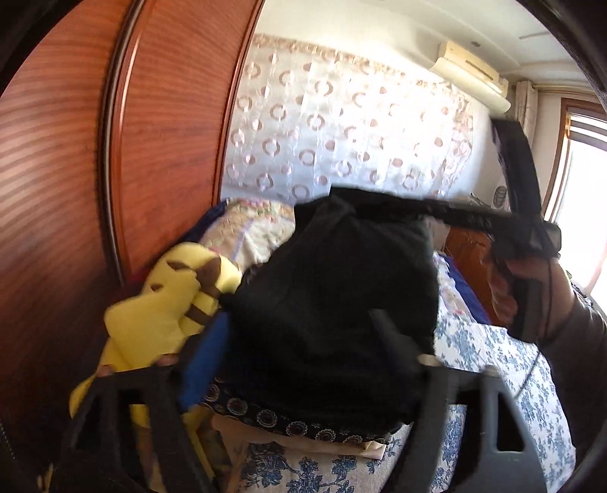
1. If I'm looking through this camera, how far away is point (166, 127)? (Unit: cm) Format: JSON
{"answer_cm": 49.2}
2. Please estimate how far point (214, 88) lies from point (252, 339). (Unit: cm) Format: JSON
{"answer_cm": 88.1}
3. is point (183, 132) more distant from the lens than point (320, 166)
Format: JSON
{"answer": false}
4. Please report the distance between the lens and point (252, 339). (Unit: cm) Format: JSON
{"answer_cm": 12.2}
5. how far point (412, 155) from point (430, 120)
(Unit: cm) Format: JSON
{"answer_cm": 35.9}
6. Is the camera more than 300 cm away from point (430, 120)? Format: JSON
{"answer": false}
